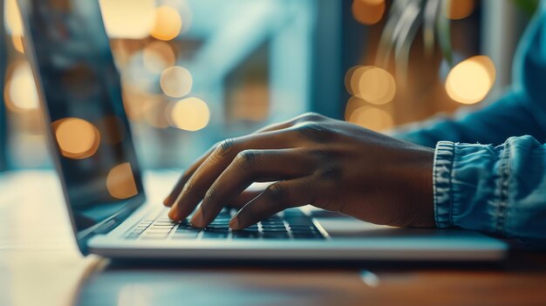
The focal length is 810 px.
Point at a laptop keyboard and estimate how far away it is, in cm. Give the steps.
Location: (222, 229)
Edges: (126, 233), (315, 227)
Span in the image = √((315 - 126)² + (233 - 227)²) = 189 px
Physical span ≈ 11.0 cm
Distance = focal length × physical span / span in the image = 810 × 11.0 / 189 = 47.1 cm
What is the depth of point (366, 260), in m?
0.420
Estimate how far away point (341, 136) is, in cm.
49.7
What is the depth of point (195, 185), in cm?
49.0
